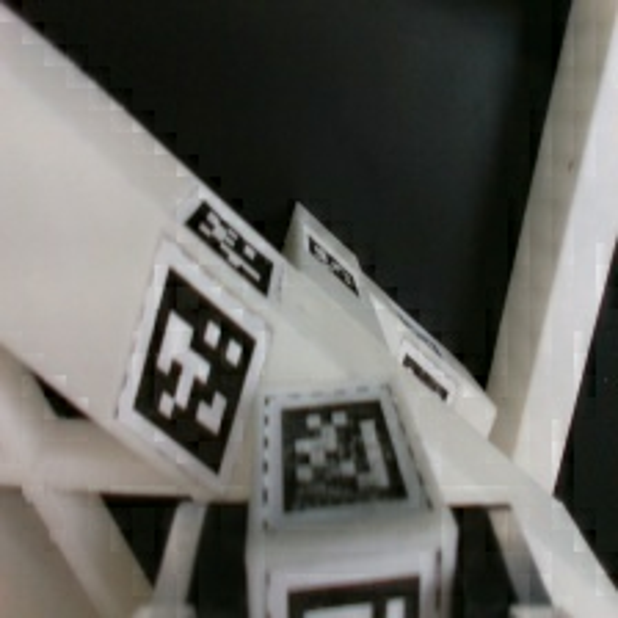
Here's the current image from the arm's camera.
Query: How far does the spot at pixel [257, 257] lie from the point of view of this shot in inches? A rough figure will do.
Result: The camera sees the spot at pixel [257, 257] at a depth of 4 inches.
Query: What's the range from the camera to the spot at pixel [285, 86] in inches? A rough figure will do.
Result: The distance between the lens and the spot at pixel [285, 86] is 7 inches.
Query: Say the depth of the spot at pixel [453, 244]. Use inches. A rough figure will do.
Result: Seen from the camera, the spot at pixel [453, 244] lies at a depth of 8 inches.
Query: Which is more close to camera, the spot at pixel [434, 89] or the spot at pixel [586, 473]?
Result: Out of the spot at pixel [434, 89] and the spot at pixel [586, 473], closest to the camera is the spot at pixel [434, 89].
